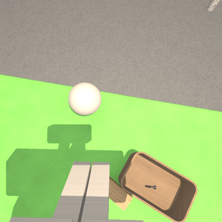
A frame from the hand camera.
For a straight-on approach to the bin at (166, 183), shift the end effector 4.0 inches to the right and 5.6 inches down.
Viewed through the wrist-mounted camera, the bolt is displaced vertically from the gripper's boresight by 5.7 inches down.
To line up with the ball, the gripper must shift left.
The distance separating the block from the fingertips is 8.0 inches.
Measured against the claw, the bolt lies right.
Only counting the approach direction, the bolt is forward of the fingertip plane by 6.6 inches.
